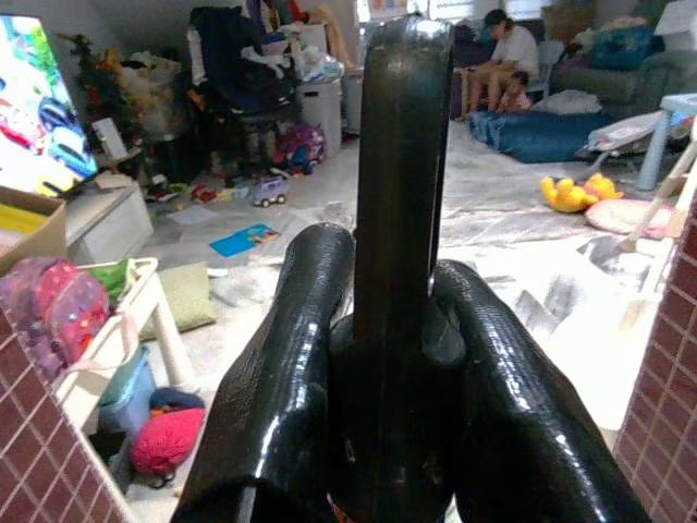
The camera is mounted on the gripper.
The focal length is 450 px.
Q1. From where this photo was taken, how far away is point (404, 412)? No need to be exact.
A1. Around 64 mm.

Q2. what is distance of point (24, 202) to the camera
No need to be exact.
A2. It's about 957 mm away.

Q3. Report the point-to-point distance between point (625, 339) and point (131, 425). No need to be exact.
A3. Best guess: 1193 mm.

